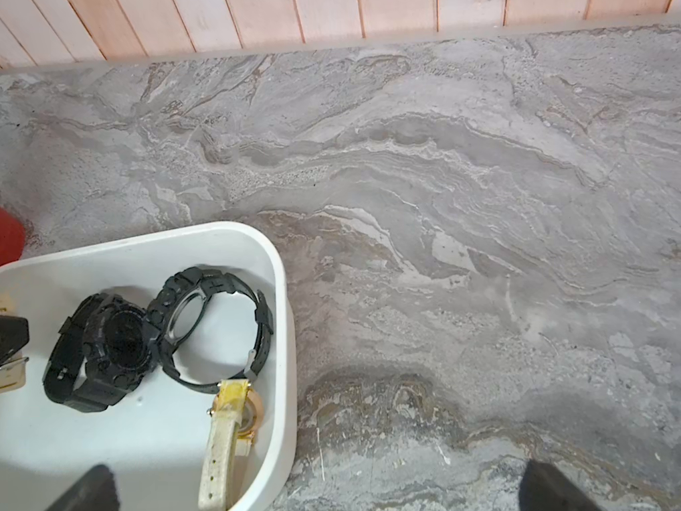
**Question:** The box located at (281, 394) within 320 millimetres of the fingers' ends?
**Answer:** Yes.

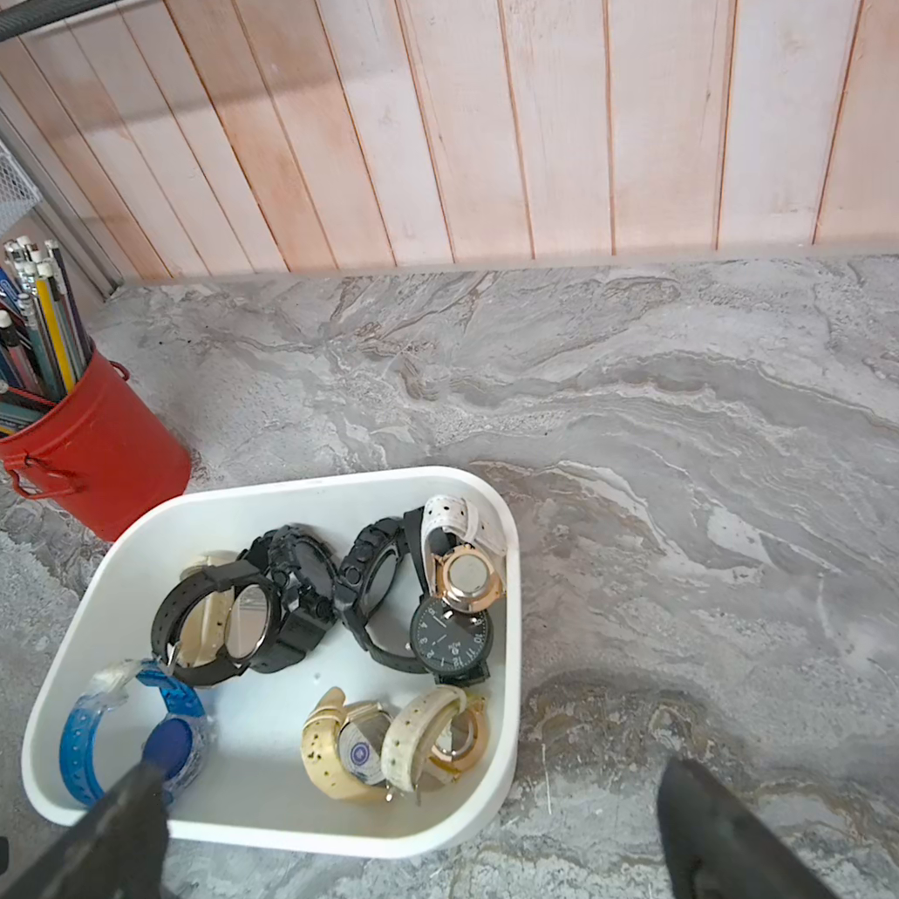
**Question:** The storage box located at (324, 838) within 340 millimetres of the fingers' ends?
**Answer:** Yes.

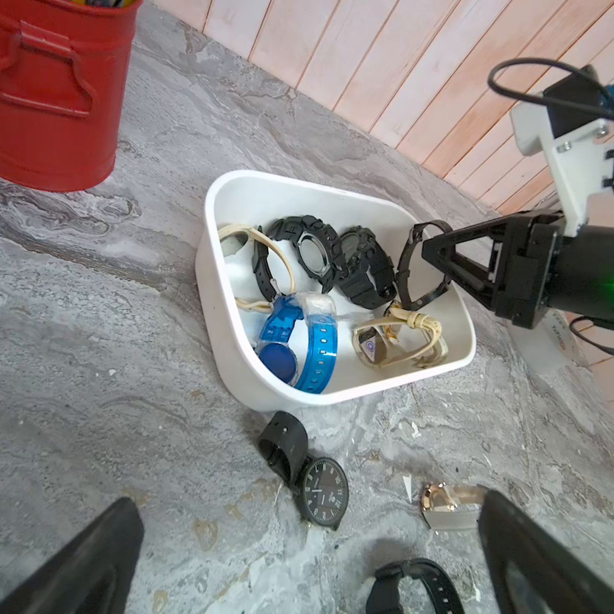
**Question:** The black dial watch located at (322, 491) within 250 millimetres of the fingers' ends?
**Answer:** Yes.

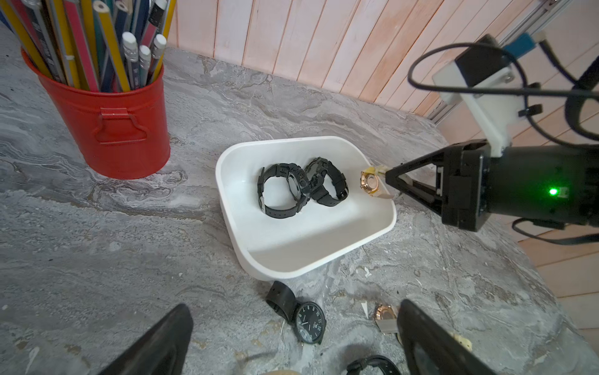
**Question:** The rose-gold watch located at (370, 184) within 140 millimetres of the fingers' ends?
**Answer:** No.

